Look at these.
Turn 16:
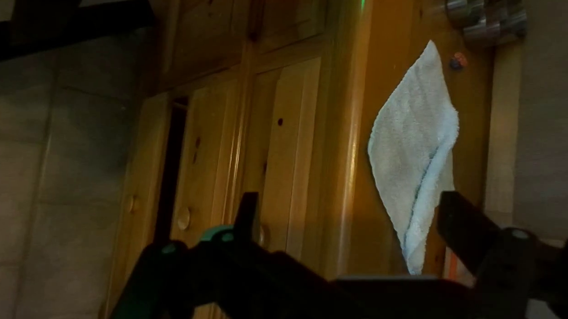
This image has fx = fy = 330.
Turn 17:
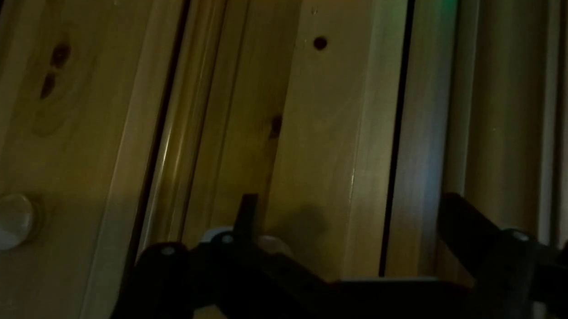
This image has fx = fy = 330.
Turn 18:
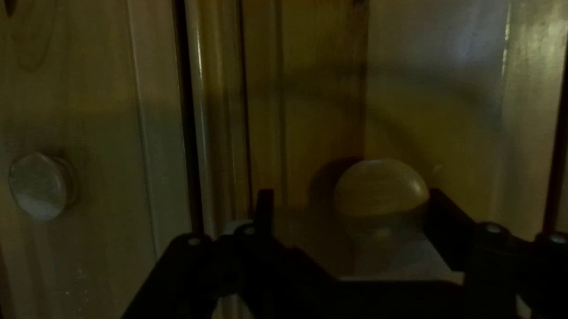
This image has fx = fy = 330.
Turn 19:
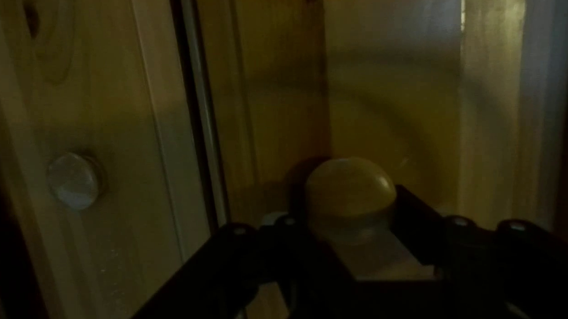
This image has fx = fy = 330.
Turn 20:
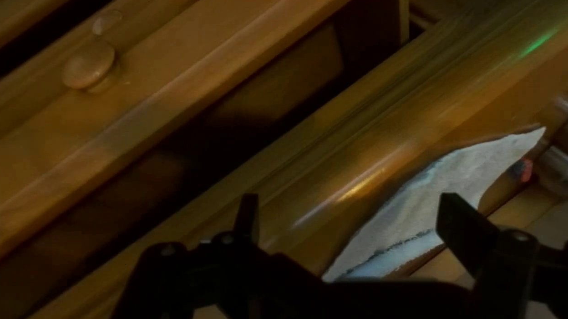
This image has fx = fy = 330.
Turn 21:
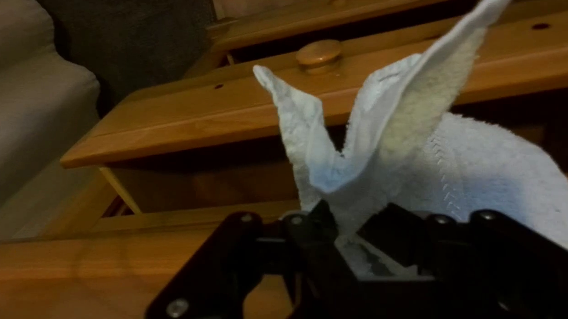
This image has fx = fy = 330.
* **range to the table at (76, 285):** 25.0 cm
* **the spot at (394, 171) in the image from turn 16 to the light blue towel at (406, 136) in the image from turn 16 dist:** 4.9 cm
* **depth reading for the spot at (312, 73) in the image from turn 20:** 45.8 cm
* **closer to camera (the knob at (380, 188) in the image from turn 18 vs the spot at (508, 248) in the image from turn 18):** The spot at (508, 248) in the image from turn 18
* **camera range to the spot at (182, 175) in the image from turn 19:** 24.2 cm
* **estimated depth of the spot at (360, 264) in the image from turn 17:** 22.7 cm
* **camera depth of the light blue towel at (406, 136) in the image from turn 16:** 39.0 cm
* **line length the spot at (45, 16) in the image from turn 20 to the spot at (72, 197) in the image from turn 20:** 42.9 cm
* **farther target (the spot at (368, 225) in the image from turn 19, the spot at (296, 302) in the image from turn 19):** The spot at (368, 225) in the image from turn 19
